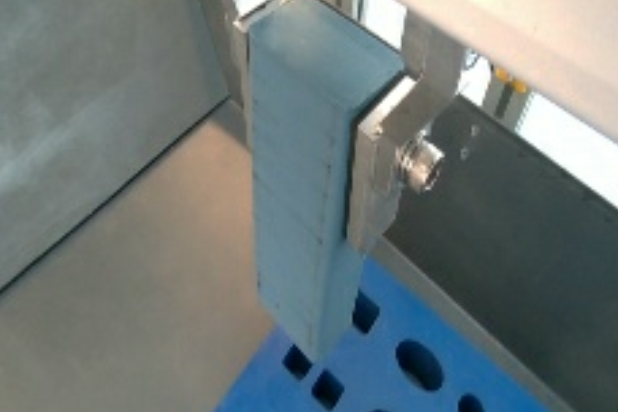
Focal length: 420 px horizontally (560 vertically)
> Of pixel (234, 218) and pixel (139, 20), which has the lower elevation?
pixel (234, 218)
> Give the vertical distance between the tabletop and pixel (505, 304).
about 33 mm
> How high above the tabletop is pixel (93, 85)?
about 67 mm
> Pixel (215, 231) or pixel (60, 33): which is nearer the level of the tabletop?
pixel (215, 231)
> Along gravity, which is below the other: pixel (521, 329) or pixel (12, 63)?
pixel (521, 329)
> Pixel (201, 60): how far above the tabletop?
about 37 mm
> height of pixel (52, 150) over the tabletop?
about 50 mm
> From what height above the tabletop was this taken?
about 401 mm
